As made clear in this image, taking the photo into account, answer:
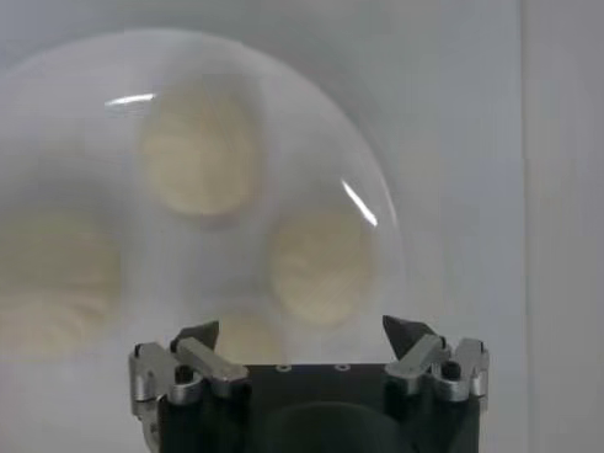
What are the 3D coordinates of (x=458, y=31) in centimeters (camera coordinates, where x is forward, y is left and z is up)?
(38.8, -14.6, 18.3)

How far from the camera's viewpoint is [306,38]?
0.320 meters

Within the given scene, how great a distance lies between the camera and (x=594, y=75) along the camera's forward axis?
16.34 inches

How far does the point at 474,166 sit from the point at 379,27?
0.154 metres

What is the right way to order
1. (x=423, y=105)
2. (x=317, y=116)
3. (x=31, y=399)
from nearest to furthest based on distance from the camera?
(x=31, y=399) → (x=317, y=116) → (x=423, y=105)

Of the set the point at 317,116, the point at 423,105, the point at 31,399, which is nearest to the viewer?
the point at 31,399

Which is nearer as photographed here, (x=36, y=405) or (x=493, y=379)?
(x=36, y=405)

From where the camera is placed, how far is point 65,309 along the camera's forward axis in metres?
0.237

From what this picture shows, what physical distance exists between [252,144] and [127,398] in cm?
18.7

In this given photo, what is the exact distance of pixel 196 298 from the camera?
0.887 ft

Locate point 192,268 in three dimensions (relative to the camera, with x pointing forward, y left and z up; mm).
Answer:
(270, 74, -29)

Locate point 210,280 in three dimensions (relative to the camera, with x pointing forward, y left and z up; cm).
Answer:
(27.5, 6.3, -3.7)

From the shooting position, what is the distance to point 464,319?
1.251ft

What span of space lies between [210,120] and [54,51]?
4.02 inches

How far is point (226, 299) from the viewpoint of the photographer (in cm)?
27.9

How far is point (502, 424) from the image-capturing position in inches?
15.76

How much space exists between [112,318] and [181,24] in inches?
8.02

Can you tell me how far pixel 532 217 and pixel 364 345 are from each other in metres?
0.230

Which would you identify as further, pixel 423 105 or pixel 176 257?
pixel 423 105

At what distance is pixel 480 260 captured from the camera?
0.392 metres

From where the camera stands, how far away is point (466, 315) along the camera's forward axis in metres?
0.383

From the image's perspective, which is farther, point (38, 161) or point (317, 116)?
point (317, 116)

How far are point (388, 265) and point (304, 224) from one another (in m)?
0.076
